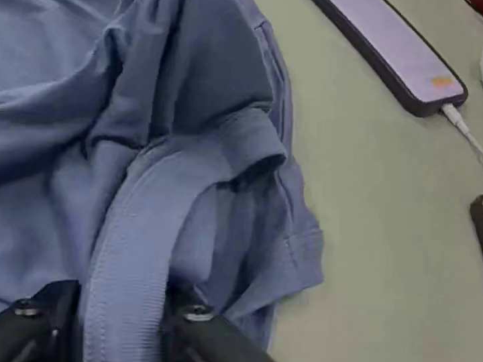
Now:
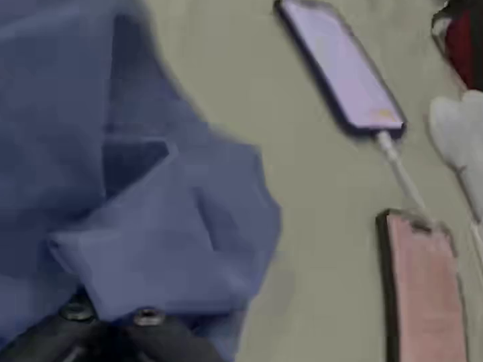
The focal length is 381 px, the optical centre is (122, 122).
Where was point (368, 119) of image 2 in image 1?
[432, 92]
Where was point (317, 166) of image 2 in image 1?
[400, 161]
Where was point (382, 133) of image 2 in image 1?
[448, 104]
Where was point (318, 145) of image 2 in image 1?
[391, 132]
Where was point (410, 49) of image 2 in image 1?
[438, 4]
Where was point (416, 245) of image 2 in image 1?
out of view
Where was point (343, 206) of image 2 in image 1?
[437, 201]
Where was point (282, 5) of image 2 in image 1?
out of view
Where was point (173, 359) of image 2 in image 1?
on the gripper
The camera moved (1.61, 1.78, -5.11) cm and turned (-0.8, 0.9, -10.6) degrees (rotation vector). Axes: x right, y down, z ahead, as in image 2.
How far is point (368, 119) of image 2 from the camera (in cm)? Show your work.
Match in image 1: (432, 92)
Lens distortion: too large to triangulate
Depth by eye ≈ 25.8 cm
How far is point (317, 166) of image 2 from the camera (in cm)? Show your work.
Match in image 1: (400, 161)
Lens distortion: too large to triangulate
Depth by eye ≈ 22.6 cm
